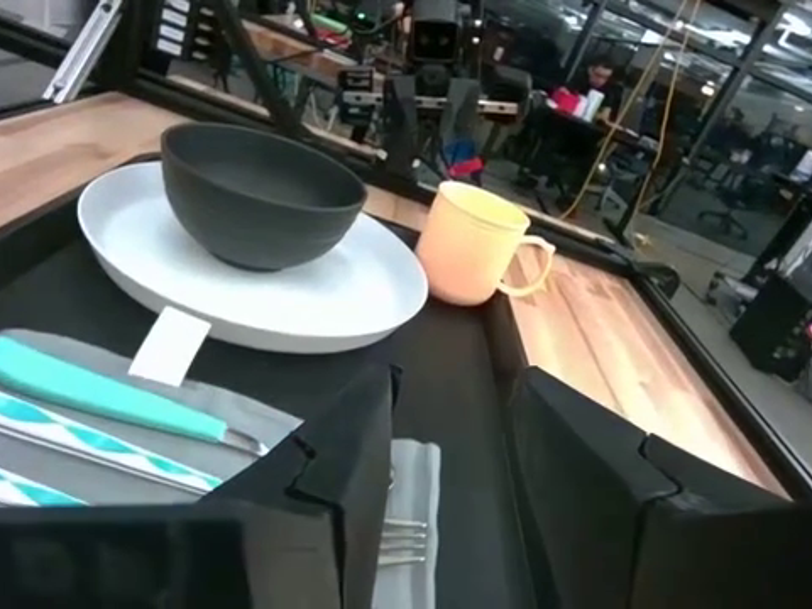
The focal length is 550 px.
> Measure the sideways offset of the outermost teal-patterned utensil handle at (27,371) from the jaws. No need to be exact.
Left: 7in.
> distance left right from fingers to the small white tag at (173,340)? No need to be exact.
Left: 5in.
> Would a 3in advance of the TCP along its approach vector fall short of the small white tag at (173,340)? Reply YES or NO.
YES.
